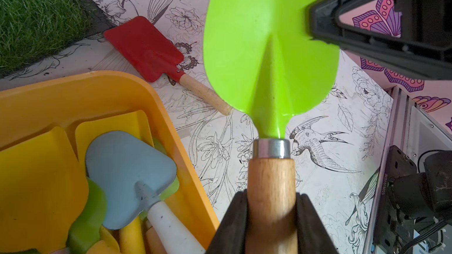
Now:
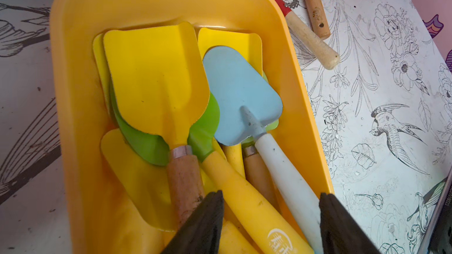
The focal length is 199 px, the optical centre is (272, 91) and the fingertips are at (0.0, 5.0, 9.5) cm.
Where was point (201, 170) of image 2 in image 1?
out of view
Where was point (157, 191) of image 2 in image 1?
out of view
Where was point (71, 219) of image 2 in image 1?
out of view
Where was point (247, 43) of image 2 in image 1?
[136, 120]
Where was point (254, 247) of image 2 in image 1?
out of view
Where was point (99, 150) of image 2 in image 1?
out of view
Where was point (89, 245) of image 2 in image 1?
out of view
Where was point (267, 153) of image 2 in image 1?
[156, 223]
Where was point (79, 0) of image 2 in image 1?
out of view
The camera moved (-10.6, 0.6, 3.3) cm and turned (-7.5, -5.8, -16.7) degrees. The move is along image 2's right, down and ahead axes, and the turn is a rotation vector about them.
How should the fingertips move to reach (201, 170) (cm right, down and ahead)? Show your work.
Same point in image 1: out of view, so can't triangulate
Depth ≈ 15.3 cm
Right of the camera ≈ -5.5 cm
Down from the camera ≈ 5.7 cm
From the fingertips = (right, down, depth) - fingertips = (-5.5, 5.7, 15.3) - (0.0, 5.0, 9.5) = (-5.5, 0.7, 5.8) cm
If I closed now, would that point be between the fingertips? no
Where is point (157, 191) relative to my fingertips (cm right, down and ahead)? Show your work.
Same point in image 1: out of view, so can't triangulate
Depth ≈ 14.3 cm
Right of the camera ≈ -8.3 cm
Down from the camera ≈ 6.7 cm
From the fingertips = (right, down, depth) - fingertips = (-8.3, 6.7, 14.3) - (0.0, 5.0, 9.5) = (-8.3, 1.7, 4.8) cm
If I closed now, would that point be between the fingertips? no
